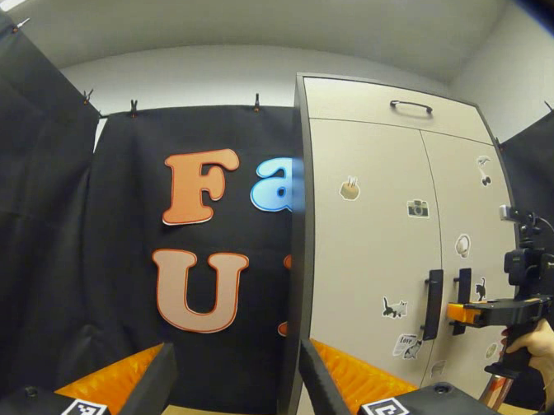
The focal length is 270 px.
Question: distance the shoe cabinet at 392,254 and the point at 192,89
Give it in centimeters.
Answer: 197.5 cm.

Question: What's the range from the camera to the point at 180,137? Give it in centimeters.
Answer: 97.6 cm.

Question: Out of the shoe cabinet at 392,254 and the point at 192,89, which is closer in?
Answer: The shoe cabinet at 392,254.

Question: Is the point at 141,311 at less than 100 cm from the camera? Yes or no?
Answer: Yes.

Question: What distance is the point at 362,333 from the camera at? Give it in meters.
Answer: 0.400 m.

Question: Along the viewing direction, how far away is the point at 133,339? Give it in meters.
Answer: 0.715 m.

